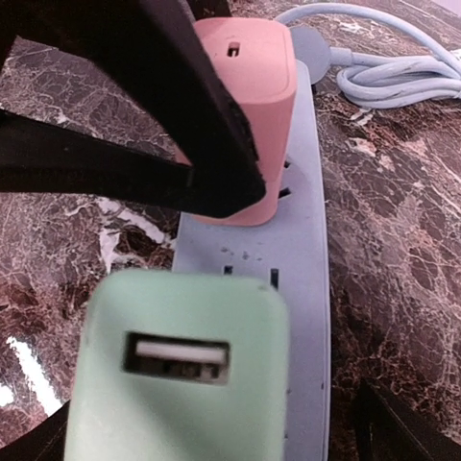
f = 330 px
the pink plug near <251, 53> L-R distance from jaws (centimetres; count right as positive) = 0.3
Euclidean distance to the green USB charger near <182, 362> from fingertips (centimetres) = 5.5
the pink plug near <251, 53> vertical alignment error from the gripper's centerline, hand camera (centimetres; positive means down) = -9.4
